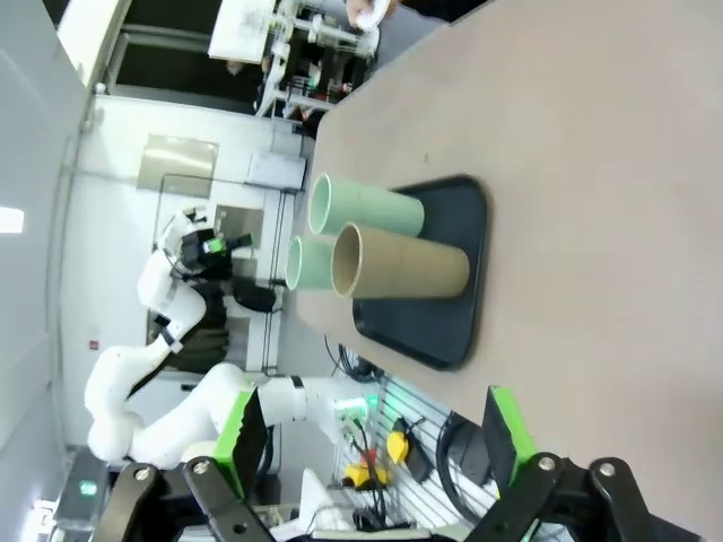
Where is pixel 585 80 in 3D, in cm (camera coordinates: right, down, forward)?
(23.6, -21.7, 35.3)

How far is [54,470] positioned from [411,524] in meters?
4.48

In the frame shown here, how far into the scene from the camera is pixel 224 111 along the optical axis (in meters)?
4.01

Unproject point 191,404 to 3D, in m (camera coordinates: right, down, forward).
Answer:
(-0.394, 0.274, 0.859)

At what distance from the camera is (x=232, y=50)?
266.6 cm

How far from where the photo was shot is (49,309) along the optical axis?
10.523 ft

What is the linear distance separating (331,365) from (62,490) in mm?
3404

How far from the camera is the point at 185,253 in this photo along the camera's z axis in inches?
33.29

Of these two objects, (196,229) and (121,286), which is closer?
(196,229)

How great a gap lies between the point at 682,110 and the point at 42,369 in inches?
176.78

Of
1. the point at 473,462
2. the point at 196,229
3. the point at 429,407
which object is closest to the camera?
the point at 473,462

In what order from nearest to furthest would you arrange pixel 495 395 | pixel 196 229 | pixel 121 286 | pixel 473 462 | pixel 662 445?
pixel 495 395 → pixel 662 445 → pixel 473 462 → pixel 196 229 → pixel 121 286

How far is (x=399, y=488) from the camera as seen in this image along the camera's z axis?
0.86 meters

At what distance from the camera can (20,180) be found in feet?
7.41

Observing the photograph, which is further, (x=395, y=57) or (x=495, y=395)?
(x=395, y=57)

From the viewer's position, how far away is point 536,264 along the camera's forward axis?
0.42m

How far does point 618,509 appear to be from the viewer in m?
0.07

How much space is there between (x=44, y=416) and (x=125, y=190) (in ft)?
8.10

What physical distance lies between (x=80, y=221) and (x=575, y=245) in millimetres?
4471

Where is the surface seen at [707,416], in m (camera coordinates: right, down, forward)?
(0.268, 0.102, 0.225)

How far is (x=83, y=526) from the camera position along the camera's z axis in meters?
2.60

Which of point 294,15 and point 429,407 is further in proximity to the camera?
point 294,15

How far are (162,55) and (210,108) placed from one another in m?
0.96
